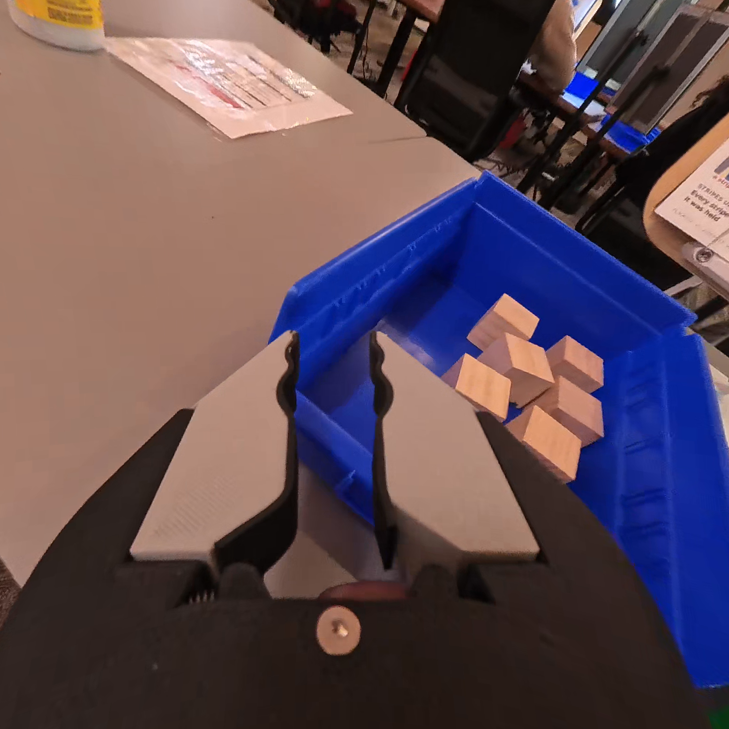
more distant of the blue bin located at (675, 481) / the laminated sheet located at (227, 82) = laminated sheet
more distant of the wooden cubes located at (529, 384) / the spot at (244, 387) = wooden cubes located at (529, 384)
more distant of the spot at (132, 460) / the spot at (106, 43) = spot at (106, 43)
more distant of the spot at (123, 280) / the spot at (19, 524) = spot at (123, 280)
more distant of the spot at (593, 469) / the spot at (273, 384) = spot at (593, 469)
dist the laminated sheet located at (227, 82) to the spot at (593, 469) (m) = 0.60
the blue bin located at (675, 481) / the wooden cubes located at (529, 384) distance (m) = 0.10
